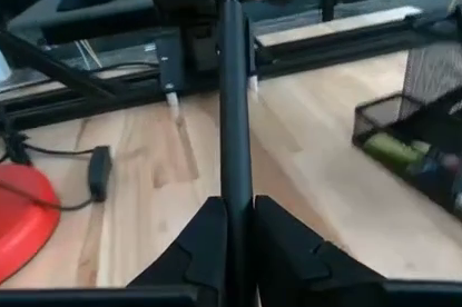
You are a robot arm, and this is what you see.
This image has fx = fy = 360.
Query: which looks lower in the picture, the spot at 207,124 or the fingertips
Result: the fingertips
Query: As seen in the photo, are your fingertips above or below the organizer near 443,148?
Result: below
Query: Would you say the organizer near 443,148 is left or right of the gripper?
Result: right
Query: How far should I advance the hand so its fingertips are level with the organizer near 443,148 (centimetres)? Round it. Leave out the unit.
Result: 19
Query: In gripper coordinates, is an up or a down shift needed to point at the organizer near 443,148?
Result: down
